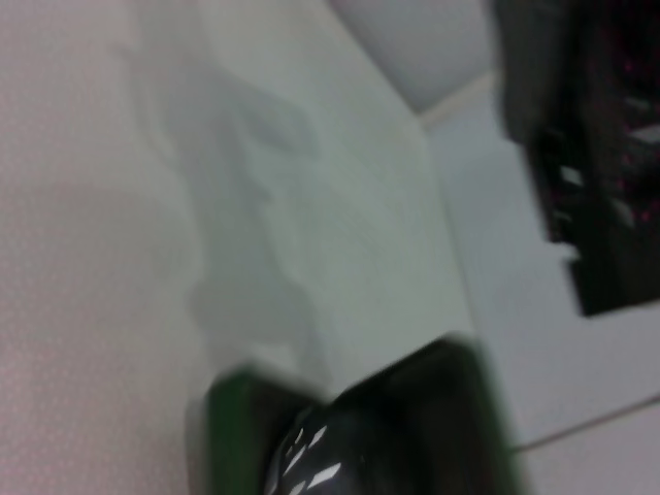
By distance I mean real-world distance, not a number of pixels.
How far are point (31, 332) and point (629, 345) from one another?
1.281ft

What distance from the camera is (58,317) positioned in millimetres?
191

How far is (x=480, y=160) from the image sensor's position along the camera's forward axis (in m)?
0.613

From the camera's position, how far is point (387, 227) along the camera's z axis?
46.2 centimetres

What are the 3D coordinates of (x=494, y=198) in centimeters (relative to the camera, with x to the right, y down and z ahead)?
(14.6, -4.8, 57.9)

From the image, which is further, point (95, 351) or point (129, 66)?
point (129, 66)

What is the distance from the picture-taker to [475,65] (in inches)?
25.46

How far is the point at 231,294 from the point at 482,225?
0.358m

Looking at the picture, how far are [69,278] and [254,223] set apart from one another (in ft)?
0.384

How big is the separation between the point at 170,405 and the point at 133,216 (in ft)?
0.239

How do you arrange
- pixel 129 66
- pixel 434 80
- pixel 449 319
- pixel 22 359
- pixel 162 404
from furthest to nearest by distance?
pixel 434 80, pixel 449 319, pixel 129 66, pixel 162 404, pixel 22 359

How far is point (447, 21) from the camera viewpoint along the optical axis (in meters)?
0.606

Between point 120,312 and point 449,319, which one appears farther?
point 449,319

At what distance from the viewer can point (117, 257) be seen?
0.727 ft

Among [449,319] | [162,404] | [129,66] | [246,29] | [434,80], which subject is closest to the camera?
[162,404]

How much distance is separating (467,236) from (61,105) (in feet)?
1.363

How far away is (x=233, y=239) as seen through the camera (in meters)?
0.285

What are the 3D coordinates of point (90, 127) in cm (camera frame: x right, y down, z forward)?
(-9.3, -4.6, 23.8)

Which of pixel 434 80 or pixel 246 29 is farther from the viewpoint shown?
pixel 434 80

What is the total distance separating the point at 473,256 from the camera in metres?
0.564

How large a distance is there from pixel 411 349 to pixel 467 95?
36.0 cm

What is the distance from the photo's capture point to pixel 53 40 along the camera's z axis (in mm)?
242

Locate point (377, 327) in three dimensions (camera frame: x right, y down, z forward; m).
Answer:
(0.024, 0.046, 0.371)
